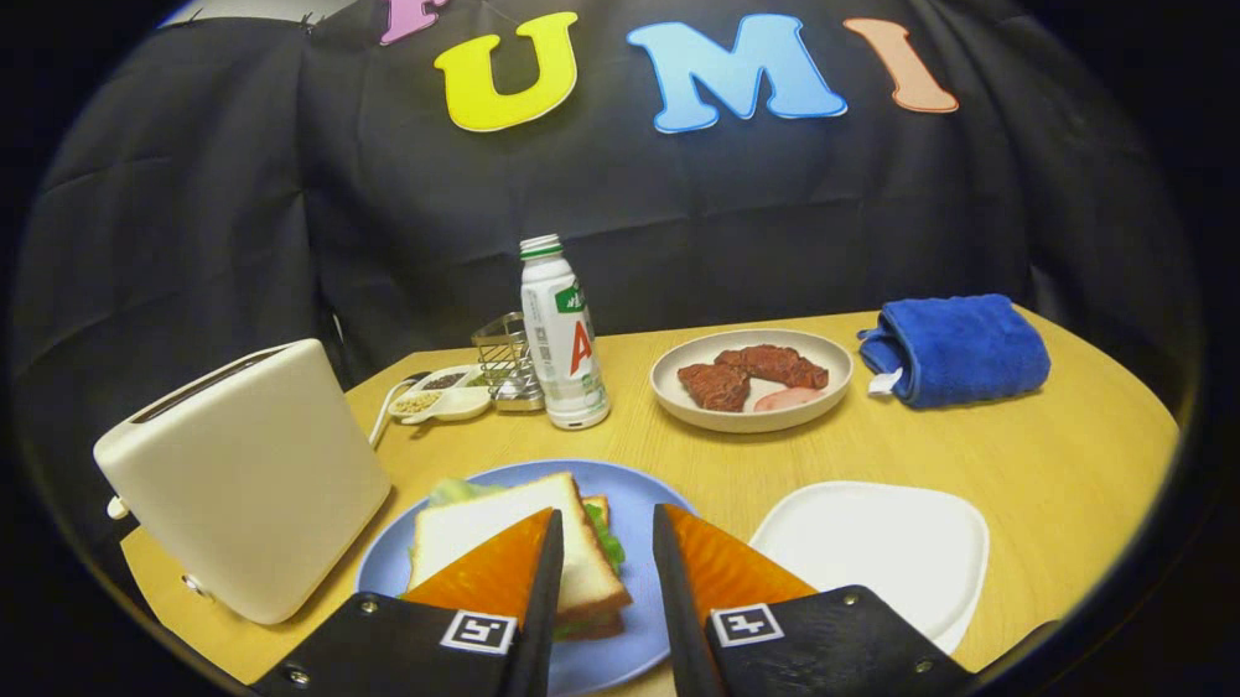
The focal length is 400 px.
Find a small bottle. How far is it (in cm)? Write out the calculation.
Pixel: (564, 355)
Opposite edges: (528, 339), (591, 325)
Apparent size = √((591 − 528)² + (339 − 325)²) = 65 px
Real size ≈ 5.9 cm
Depth = focal length × real size / apparent size = 400 × 5.9 / 65 = 36.3 cm
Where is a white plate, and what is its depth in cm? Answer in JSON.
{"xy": [888, 537], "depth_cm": 15.5}
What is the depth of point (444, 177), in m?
0.69
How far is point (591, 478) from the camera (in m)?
0.25
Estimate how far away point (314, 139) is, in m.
0.69
